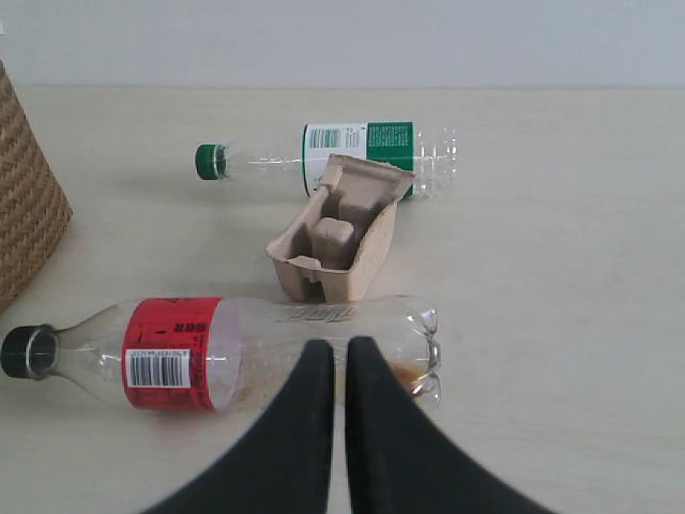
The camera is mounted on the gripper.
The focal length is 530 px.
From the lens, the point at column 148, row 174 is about 20.9 inches away.
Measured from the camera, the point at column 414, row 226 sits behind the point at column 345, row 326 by 3.8 inches.
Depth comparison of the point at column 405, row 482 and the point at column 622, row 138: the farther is the point at column 622, row 138.
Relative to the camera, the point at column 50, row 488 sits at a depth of 11.0 inches.
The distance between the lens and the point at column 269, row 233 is 17.3 inches.
